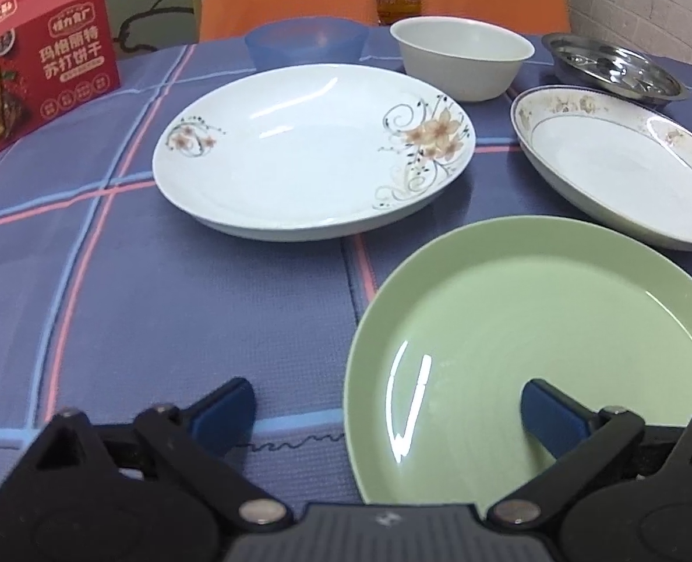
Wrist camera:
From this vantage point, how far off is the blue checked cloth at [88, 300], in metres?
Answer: 0.184 m.
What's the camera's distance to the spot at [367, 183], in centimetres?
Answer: 22.8 cm.
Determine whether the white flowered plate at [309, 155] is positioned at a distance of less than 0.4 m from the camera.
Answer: Yes.
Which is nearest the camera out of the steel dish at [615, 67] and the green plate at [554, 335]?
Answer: The green plate.
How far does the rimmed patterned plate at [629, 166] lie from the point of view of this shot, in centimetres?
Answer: 24.5 cm.
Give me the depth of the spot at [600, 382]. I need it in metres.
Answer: 0.148 m.
